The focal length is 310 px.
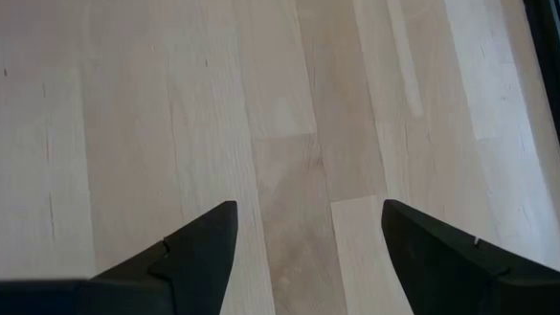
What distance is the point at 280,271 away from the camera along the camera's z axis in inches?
7.54

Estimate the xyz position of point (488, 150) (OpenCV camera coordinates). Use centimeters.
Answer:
(17.5, -0.6, 25.6)

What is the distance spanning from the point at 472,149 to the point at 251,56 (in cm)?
19.2

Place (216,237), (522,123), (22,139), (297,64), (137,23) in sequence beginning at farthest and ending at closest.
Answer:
(522,123), (297,64), (137,23), (22,139), (216,237)

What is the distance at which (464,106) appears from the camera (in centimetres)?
25.6

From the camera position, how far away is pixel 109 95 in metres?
0.18

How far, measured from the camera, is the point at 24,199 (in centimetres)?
16.1

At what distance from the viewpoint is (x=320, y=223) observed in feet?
0.67

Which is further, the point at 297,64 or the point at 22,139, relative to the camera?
the point at 297,64

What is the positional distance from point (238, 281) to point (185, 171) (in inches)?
2.85

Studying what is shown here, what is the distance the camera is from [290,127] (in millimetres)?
209

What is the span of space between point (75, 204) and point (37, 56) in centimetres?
8.5

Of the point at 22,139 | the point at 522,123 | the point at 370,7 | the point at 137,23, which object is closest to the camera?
the point at 22,139

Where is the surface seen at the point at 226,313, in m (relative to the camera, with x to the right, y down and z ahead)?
(-0.031, 0.091, 0.179)

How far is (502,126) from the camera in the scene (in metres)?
0.27

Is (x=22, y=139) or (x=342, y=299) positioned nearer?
(x=22, y=139)

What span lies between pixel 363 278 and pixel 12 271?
0.20 m

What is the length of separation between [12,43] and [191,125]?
0.338 feet

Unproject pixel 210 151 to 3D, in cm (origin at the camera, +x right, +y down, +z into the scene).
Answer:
(-4.3, -0.3, 19.2)

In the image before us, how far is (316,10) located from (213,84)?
0.10 metres

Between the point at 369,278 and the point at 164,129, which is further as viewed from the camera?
the point at 369,278

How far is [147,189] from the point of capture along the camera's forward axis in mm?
178

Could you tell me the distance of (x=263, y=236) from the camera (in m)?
0.19
